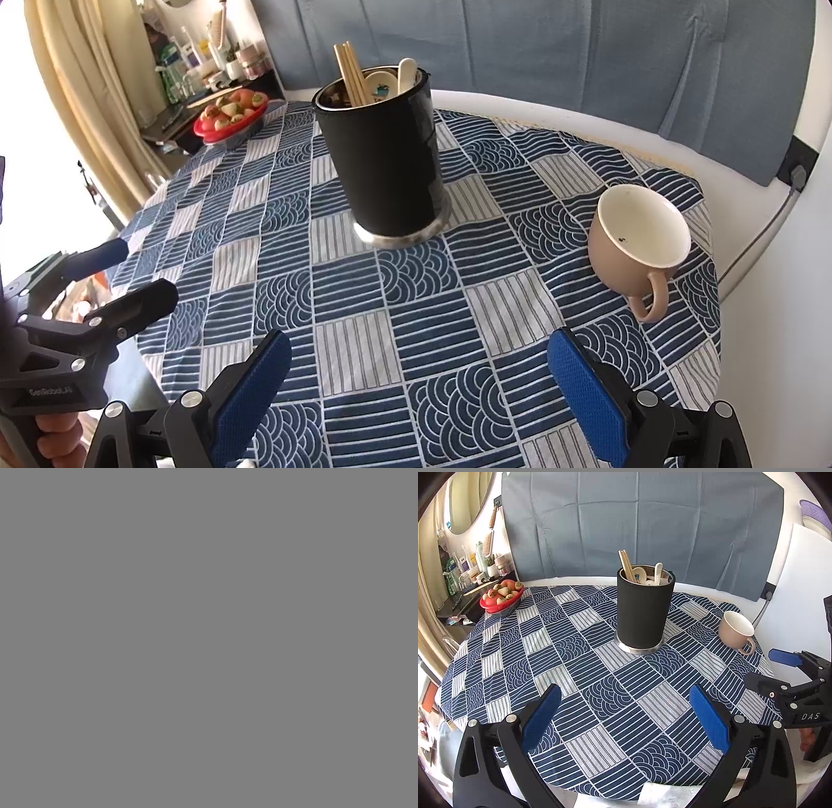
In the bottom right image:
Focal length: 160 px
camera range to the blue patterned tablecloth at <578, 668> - 0.316 metres
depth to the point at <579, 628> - 0.401 metres
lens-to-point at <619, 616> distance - 0.316 metres
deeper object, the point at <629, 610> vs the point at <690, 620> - The point at <690, 620>
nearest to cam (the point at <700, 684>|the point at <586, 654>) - The point at <700, 684>
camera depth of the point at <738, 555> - 0.429 metres
